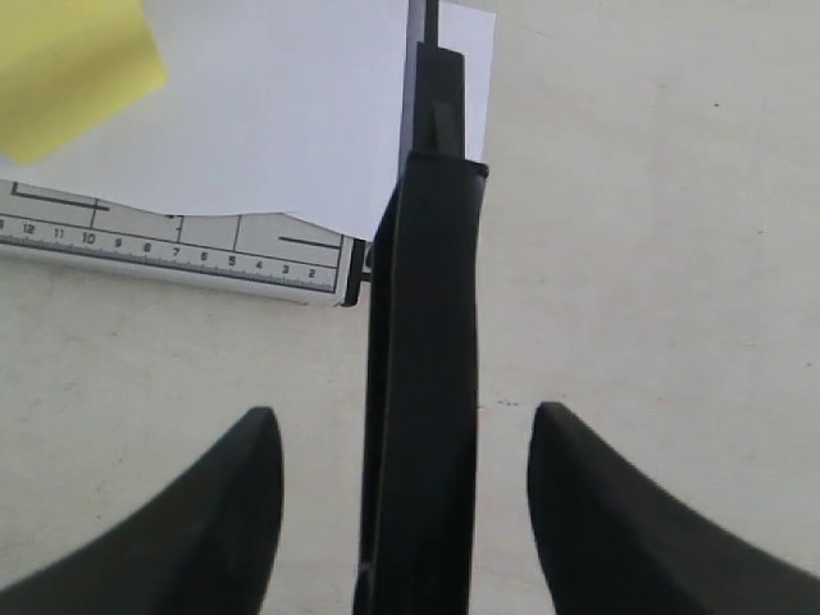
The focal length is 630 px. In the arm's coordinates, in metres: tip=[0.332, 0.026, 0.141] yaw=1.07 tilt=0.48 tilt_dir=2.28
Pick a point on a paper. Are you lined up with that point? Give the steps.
Paper: at (78, 58)
Going straight down, the gripper lands at: (404, 452)
Gap right in the picture ≈ -0.086 m
Gap up in the picture ≈ 0.105 m
Picture right, in the arm's axes = (cos(yaw), sin(yaw)) = (cos(1.07), sin(1.07)) = (0.480, 0.877)
Picture up, in the arm's axes = (-sin(yaw), cos(yaw)) = (-0.877, 0.480)
Move = gap right * picture right + gap up * picture up = -0.086 * (0.480, 0.877) + 0.105 * (-0.877, 0.480) = (-0.133, -0.025) m
Goal = tip + move = (0.332, 0.026) + (-0.133, -0.025) = (0.199, 0.001) m
Length of the move = sqrt((-0.133)^2 + (-0.025)^2) = 0.135 m
Lined up (within 0.02 m)? 0.135 >= 0.02, so no
